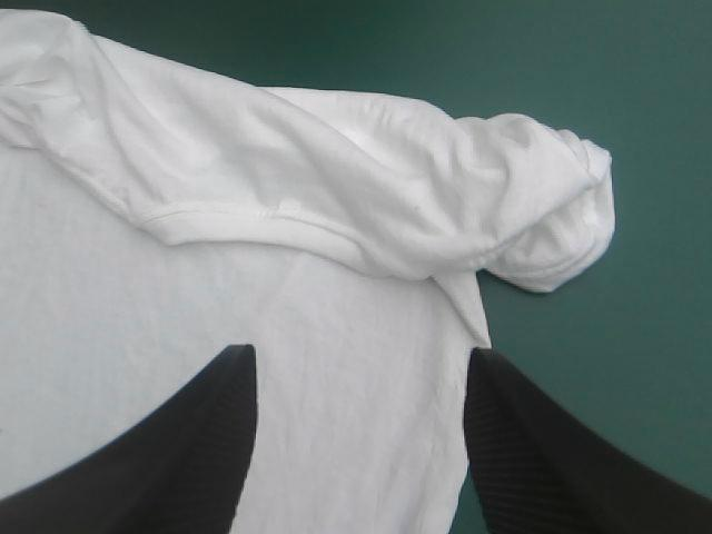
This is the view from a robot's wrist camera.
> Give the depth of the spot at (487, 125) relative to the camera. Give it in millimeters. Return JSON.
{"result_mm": 352}
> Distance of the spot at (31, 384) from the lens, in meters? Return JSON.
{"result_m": 0.372}
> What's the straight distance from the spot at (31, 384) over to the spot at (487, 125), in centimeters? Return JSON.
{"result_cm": 34.7}
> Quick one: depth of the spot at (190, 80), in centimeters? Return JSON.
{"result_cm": 38.0}
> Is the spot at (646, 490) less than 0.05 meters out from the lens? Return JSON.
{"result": false}
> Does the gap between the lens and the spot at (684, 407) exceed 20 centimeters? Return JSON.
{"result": true}
